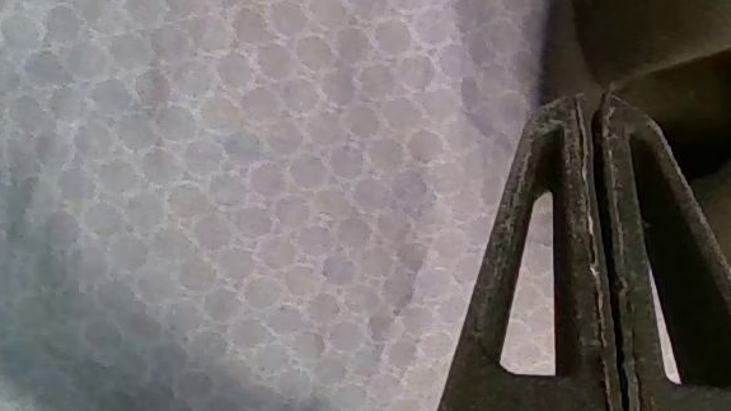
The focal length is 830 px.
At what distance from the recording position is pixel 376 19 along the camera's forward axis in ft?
0.551

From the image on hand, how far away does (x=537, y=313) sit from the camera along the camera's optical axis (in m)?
0.183

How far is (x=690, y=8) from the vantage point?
157mm

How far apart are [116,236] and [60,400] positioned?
33mm

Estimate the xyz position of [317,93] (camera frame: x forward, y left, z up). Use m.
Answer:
(0.169, 0.009, 0.023)

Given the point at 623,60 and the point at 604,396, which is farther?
the point at 623,60

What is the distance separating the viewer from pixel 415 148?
175 mm

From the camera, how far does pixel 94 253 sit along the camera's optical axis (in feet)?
0.560

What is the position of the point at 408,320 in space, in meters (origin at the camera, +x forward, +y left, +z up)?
(0.180, -0.010, -0.024)

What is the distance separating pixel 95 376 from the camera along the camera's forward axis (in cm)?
17.5

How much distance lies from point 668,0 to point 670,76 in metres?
0.020

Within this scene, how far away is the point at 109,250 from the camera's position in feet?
0.560

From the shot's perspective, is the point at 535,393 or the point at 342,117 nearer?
the point at 535,393

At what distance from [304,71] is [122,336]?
0.062m

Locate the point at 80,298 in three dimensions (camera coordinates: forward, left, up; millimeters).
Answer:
(172, 53, -17)

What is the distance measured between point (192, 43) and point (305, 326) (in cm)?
6.1

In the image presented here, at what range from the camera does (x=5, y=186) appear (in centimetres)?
16.8

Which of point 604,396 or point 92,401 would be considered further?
point 92,401

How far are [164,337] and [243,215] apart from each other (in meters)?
0.028

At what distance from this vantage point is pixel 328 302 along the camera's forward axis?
17.7cm
